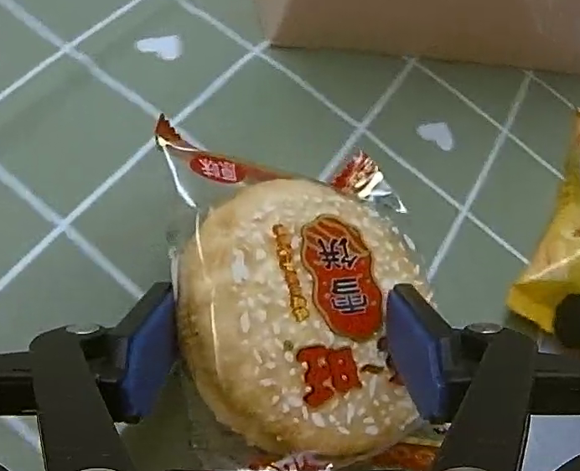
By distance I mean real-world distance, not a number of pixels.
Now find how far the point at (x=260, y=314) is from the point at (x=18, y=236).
7.5 centimeters or so.
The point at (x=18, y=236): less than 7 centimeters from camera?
No
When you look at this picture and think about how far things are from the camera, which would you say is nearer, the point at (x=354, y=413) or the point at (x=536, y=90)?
Looks like the point at (x=354, y=413).
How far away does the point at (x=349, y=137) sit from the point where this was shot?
Somewhere near 21.9 centimeters.
